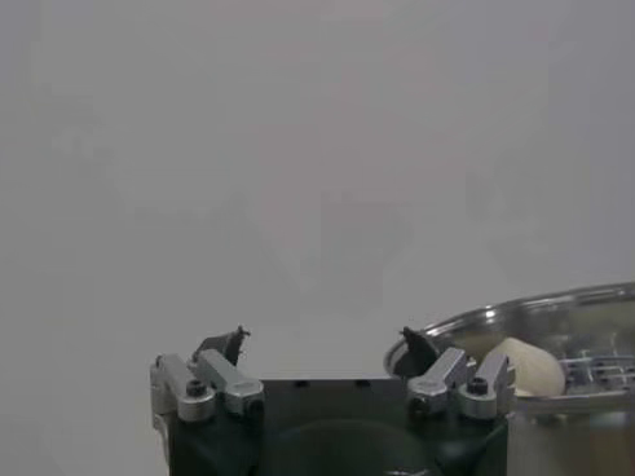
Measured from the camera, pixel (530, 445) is 224 millimetres away.
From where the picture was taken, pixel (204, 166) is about 596 millimetres away.
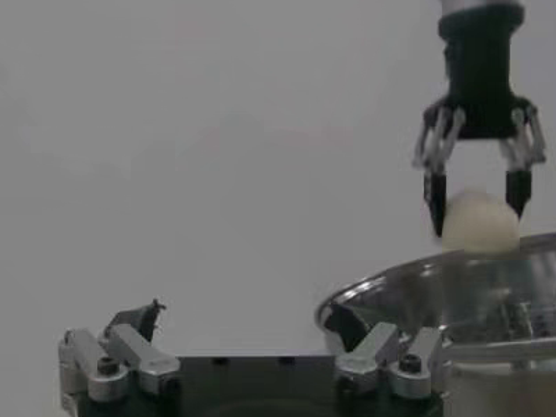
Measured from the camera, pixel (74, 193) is 566 millimetres away.
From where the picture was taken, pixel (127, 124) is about 585 millimetres away.
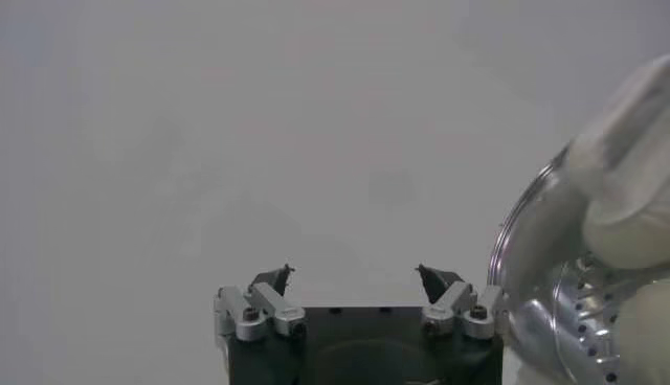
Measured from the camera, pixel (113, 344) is 455 millimetres away.
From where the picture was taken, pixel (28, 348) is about 443 millimetres away.
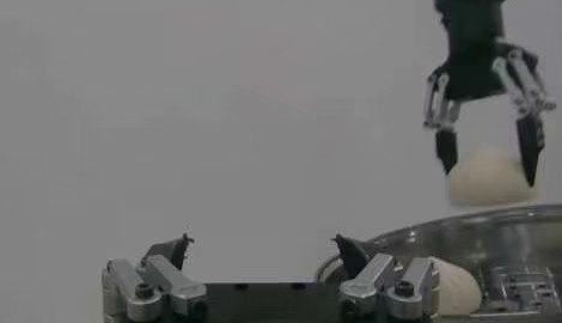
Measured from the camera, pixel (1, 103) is 523 millimetres away.
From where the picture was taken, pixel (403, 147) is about 706 millimetres away.
